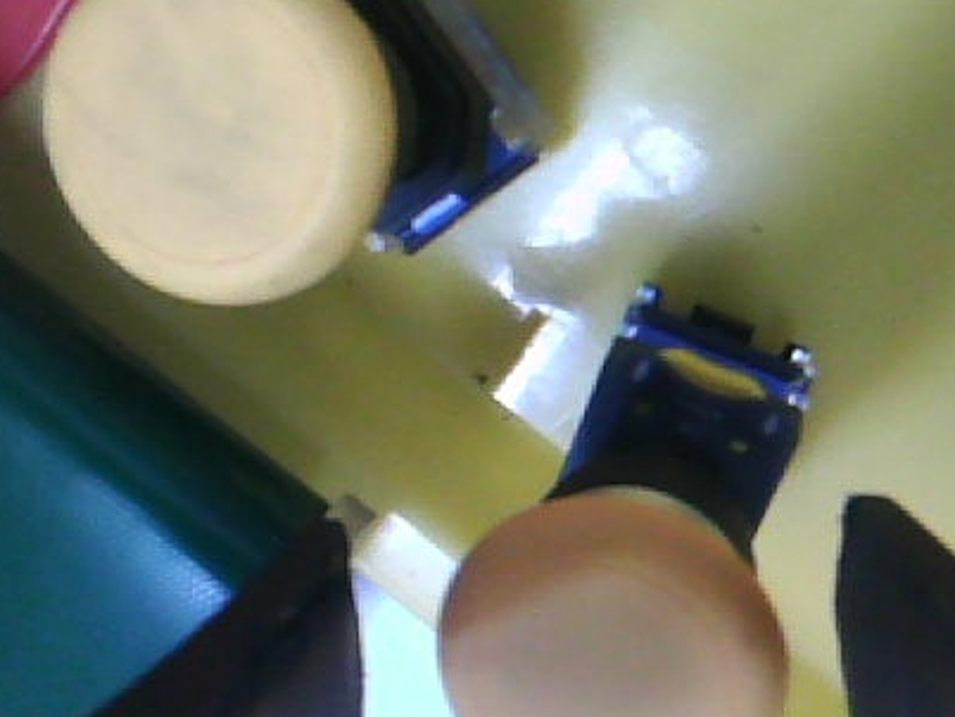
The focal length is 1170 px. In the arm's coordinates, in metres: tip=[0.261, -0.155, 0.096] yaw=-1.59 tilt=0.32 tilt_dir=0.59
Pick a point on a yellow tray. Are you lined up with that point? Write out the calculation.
Yellow tray: at (937, 58)
Spot straight below the gripper: (616, 598)
Offset right in the picture ~ 0.037 m
Offset up in the picture ~ 0.058 m
Picture right, in the arm's axes = (cos(yaw), sin(yaw)) = (cos(-1.59), sin(-1.59)) = (-0.019, -1.000)
Picture up, in the arm's axes = (-sin(yaw), cos(yaw)) = (1.000, -0.019)
Move = offset right * picture right + offset up * picture up = 0.037 * (-0.019, -1.000) + 0.058 * (1.000, -0.019) = (0.057, -0.038) m
New position = tip + move = (0.261, -0.155) + (0.057, -0.038) = (0.318, -0.193) m
Distance to move = sqrt(0.057**2 + (-0.038)**2) = 0.069 m
Lined up (within 0.02 m)? 0.069 >= 0.02, so no
